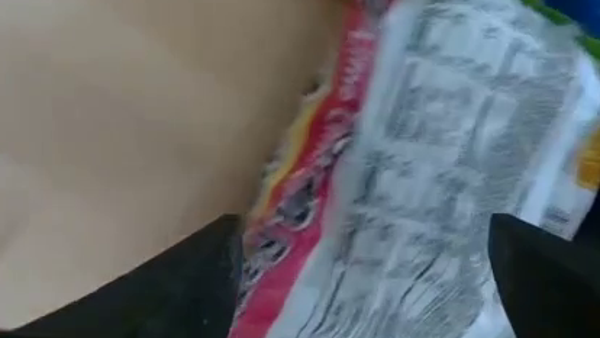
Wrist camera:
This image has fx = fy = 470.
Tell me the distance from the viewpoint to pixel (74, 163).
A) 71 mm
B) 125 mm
B

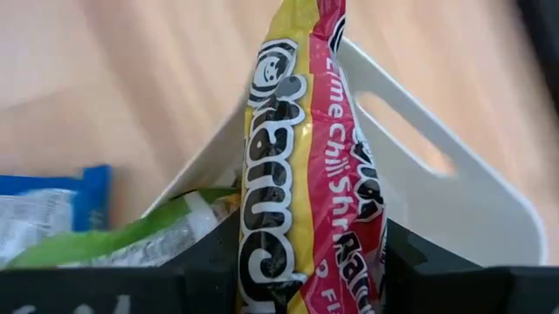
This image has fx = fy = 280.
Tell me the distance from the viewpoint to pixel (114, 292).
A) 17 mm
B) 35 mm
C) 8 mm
B

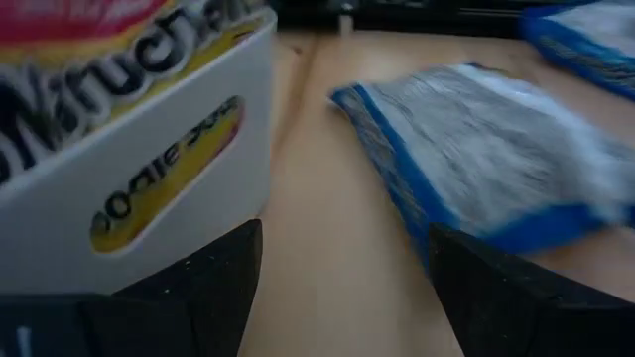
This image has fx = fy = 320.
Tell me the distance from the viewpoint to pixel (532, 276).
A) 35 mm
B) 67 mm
B

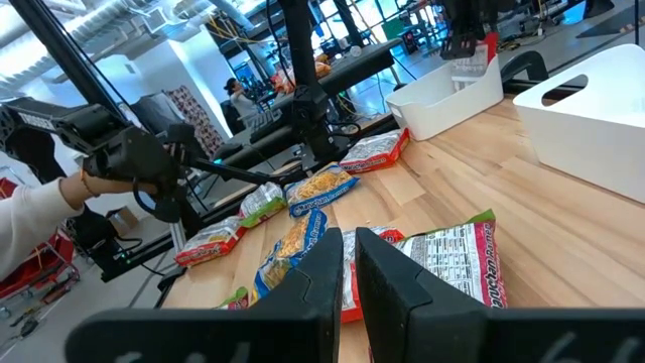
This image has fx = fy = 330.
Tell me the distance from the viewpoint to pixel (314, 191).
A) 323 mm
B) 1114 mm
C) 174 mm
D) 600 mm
D

